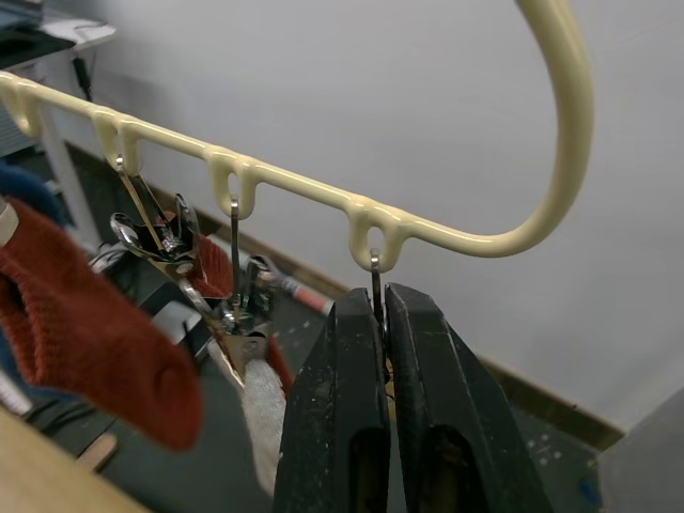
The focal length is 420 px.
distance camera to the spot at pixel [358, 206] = 0.11 meters.
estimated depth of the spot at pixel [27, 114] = 0.16 meters.
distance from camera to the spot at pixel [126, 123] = 0.14 meters.
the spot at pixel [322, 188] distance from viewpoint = 0.12 meters.
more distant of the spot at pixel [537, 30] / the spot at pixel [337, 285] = The spot at pixel [337, 285].
